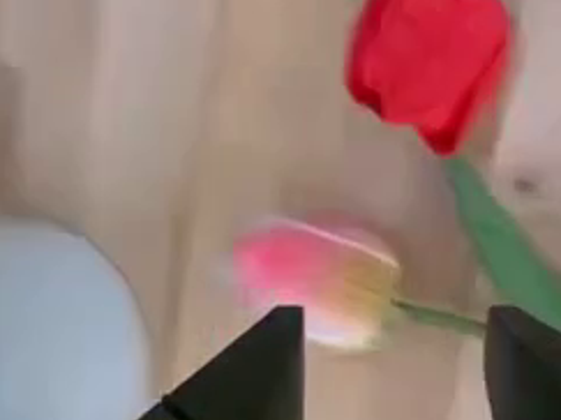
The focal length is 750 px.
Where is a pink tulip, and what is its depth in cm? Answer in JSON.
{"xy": [322, 266], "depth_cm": 21.5}
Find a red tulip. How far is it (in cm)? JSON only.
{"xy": [428, 51], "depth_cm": 18.9}
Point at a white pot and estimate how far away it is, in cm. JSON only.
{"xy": [12, 296], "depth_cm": 21.3}
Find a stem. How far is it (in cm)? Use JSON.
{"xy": [423, 315], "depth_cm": 21.2}
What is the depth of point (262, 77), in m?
0.225
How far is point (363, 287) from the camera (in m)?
0.212
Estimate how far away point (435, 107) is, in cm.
19.2
